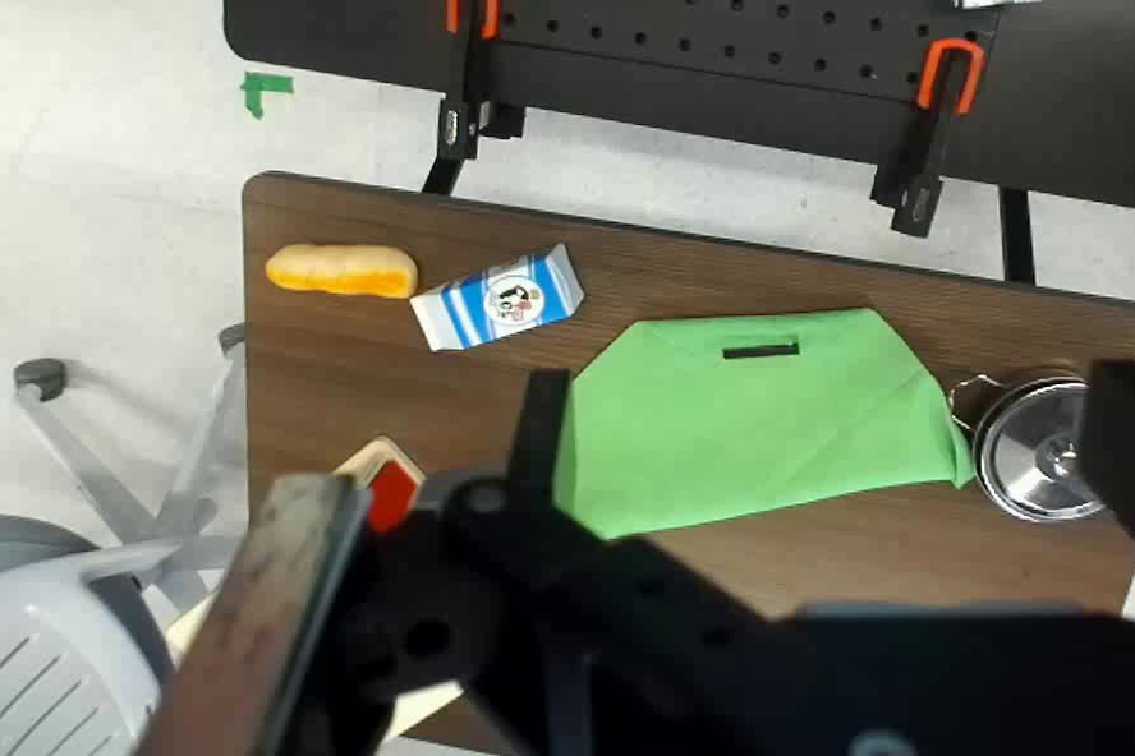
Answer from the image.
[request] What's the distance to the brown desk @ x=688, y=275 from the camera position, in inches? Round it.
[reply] Around 24 inches.
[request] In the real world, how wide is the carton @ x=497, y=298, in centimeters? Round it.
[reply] That'd be about 5 centimeters.
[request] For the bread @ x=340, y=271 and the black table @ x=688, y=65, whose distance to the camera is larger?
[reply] The bread is further.
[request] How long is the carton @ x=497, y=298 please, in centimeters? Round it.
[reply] Looks like 11 centimeters.
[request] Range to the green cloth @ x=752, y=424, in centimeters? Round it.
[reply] Estimated at 63 centimeters.
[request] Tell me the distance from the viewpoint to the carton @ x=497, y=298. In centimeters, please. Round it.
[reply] About 60 centimeters.
